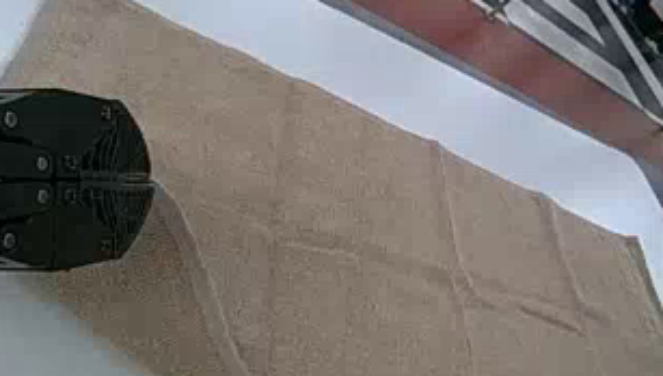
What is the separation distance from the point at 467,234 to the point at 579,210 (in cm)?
29.4

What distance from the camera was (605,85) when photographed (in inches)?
175.95

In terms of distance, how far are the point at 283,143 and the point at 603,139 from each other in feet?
12.771

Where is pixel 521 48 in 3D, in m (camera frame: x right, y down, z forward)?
(1.434, -1.058, 3.582)

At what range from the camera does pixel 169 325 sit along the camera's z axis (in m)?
0.269

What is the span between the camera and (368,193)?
0.430 meters

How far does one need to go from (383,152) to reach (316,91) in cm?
9.0

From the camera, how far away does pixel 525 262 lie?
0.530 metres

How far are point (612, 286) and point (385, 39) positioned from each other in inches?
17.09

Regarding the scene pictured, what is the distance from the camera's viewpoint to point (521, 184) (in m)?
0.620

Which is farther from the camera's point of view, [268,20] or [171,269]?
[268,20]

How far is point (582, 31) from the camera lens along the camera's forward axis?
16.467 feet

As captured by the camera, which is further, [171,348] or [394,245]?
[394,245]

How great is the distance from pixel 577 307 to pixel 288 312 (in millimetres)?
385

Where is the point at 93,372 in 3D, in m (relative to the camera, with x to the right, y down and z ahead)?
(-0.122, 0.095, 0.235)

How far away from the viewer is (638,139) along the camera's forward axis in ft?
13.807

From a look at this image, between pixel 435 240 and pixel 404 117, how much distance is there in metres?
0.153

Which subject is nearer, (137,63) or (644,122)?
(137,63)

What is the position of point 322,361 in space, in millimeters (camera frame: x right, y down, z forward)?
(-6, 118, 319)

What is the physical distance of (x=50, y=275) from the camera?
244mm

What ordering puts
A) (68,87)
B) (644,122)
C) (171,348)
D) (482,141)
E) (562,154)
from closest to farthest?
(171,348)
(68,87)
(482,141)
(562,154)
(644,122)

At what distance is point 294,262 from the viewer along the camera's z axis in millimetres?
344

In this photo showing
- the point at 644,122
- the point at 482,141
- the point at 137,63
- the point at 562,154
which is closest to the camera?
the point at 137,63
